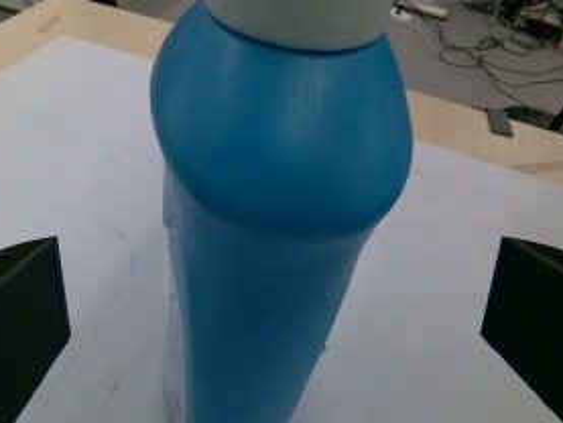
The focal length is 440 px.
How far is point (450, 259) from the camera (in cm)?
28.6
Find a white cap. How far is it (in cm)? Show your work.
Position in the image: (303, 25)
Edges: (226, 25), (383, 25)
Size in pixels = 383 - 226 = 157 px
Physical size: about 2.6 cm
Depth = focal length * physical size / size in pixels = 440 * 2.6 / 157 = 7.3 cm
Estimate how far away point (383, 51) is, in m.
0.076
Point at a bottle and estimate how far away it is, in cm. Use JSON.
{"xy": [281, 116], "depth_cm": 7.2}
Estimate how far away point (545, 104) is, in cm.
164.5
